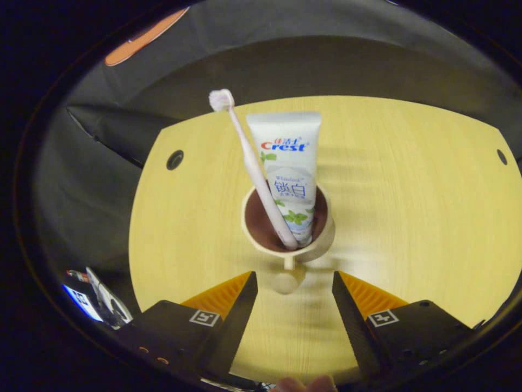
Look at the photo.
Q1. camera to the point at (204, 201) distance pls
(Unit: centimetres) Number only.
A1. 24.6

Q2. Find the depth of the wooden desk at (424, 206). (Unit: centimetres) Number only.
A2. 15.1

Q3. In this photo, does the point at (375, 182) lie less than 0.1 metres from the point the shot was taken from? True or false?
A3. false

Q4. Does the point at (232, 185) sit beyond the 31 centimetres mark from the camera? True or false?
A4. false

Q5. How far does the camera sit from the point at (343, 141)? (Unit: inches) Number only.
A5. 8.6

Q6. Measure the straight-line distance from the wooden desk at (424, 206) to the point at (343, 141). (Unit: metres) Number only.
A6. 0.153

